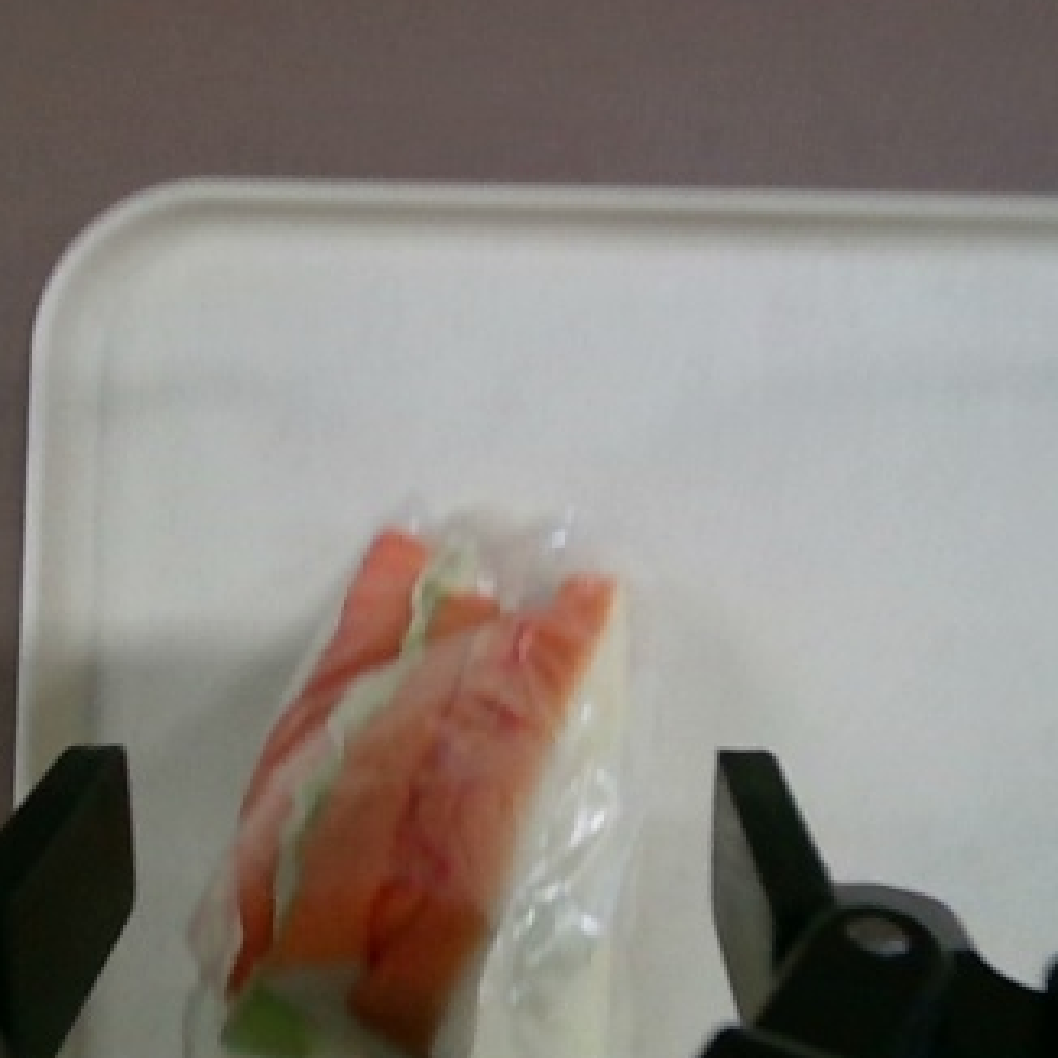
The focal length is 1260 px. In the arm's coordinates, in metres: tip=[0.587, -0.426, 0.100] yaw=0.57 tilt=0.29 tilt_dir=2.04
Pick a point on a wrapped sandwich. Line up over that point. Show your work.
Wrapped sandwich: pixel (423, 851)
Where the gripper would land: (432, 779)
Gap right in the image ≈ 0.000 m
Gap up in the image ≈ -0.008 m
Image right, in the arm's axes = (cos(yaw), sin(yaw)) = (cos(0.57), sin(0.57)) = (0.842, 0.540)
Image up, in the arm's axes = (-sin(yaw), cos(yaw)) = (-0.540, 0.842)
Move = gap right × image right + gap up × image up = 0.000 × (0.842, 0.540) + (-0.008) × (-0.540, 0.842) = (0.004, -0.007) m
Target = tip + move = (0.587, -0.426) + (0.004, -0.007) = (0.591, -0.433) m
Distance to move = √(0.004² + (-0.007)²) = 0.008 m
Lined up already (within 0.02 m)? 0.008 < 0.02, so yes
